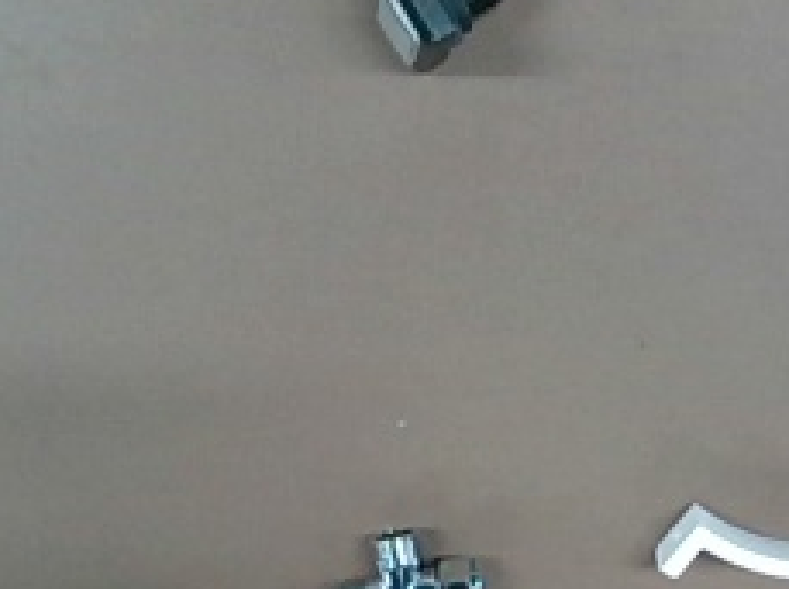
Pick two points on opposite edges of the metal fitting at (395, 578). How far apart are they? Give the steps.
Real size ≈ 5.9 cm
Edges: (335, 586), (479, 567)
Size in pixels = √((479 - 335)² + (586 - 567)²) = 145 px
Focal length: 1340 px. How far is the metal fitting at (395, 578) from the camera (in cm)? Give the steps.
Distance from the camera = focal length × real size / size in pixels = 1340 × 5.9 / 145 = 54.5 cm
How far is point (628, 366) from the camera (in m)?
0.53
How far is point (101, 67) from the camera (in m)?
0.51
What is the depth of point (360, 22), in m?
0.50
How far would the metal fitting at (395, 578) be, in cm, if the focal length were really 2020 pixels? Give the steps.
Distance from the camera = focal length × real size / size in pixels = 2020 × 5.9 / 145 = 82.2 cm
